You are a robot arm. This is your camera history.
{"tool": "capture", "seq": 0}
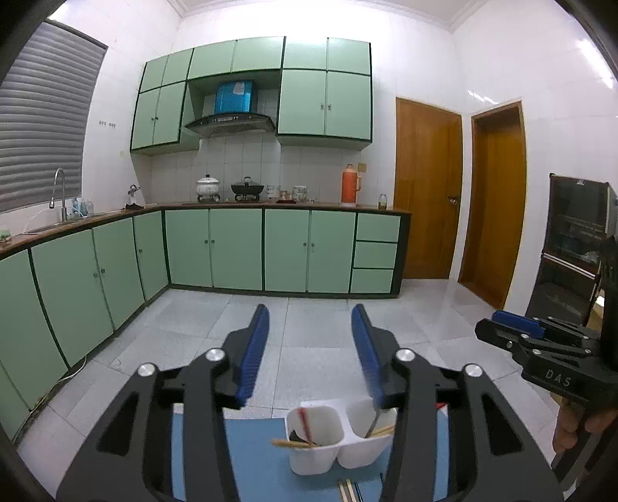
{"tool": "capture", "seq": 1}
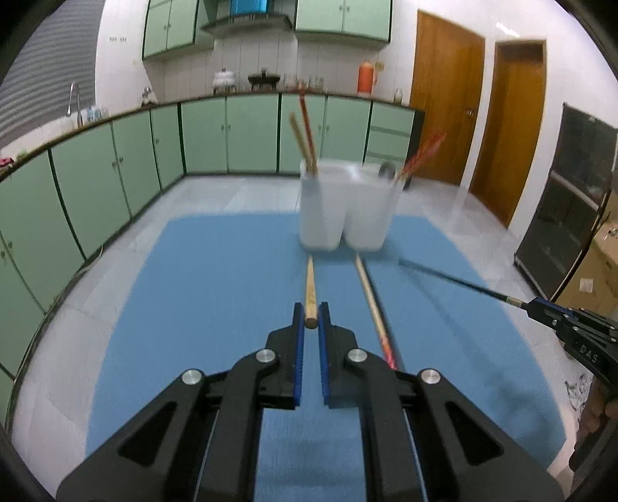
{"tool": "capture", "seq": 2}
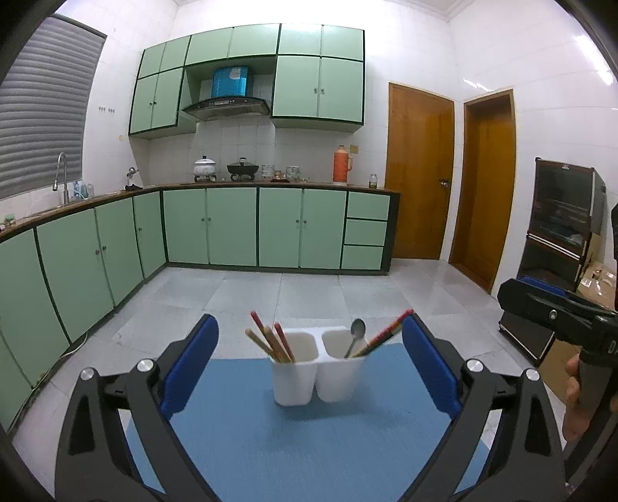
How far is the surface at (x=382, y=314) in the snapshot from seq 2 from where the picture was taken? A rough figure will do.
Around 1.5 meters

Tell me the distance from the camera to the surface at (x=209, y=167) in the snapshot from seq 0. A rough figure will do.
Around 2.2 meters

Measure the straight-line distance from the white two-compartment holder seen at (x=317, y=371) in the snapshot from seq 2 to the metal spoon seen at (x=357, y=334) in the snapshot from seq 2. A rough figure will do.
Around 0.1 meters

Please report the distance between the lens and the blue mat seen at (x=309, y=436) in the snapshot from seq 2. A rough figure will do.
Around 0.3 meters

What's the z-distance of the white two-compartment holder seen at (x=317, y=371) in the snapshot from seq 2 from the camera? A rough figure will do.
Around 0.3 meters

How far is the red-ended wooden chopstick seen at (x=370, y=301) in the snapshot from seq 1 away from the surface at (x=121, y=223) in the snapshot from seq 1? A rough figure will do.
Around 1.6 meters

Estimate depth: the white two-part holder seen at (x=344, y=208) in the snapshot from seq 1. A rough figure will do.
Around 0.3 meters

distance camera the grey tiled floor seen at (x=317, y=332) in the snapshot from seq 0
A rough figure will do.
Around 1.5 meters

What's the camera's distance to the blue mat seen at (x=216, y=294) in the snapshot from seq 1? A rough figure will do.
Around 0.3 meters

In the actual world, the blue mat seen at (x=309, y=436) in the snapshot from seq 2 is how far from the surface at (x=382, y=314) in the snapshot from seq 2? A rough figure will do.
Around 1.4 meters

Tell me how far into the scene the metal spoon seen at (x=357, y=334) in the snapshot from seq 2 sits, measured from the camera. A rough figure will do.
Around 0.4 meters

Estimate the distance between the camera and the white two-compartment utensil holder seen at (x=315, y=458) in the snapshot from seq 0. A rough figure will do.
Around 0.2 meters

